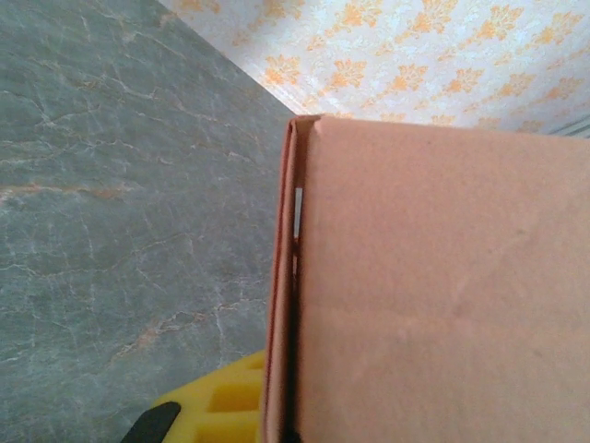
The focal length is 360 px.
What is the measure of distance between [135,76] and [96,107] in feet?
0.202

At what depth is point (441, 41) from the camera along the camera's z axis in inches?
18.51

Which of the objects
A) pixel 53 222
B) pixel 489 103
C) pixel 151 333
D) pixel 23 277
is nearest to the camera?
pixel 23 277

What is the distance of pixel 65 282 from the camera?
203 millimetres

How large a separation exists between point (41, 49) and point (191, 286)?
194 mm

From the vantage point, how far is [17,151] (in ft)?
0.681

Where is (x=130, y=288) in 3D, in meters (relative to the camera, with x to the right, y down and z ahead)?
(-0.103, 0.042, 0.232)

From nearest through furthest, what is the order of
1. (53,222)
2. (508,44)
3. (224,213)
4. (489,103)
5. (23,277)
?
(23,277) < (53,222) < (224,213) < (508,44) < (489,103)

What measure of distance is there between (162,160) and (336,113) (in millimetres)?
347

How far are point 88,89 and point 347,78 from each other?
0.351 meters

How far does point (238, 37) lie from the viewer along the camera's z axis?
430mm

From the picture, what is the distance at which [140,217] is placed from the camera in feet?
0.849

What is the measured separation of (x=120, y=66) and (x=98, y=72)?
25mm

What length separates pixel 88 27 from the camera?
286 mm

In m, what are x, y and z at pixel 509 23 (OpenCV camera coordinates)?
(0.279, -0.253, 0.458)

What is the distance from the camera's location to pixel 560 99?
599 millimetres

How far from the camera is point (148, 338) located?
230mm

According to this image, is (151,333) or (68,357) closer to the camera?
(68,357)

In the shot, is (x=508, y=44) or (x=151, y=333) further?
(x=508, y=44)

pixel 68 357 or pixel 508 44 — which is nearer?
pixel 68 357

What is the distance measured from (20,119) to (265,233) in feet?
0.723

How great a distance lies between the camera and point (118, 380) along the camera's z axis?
0.673 feet

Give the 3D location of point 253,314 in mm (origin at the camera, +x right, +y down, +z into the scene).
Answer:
(-32, 79, 314)
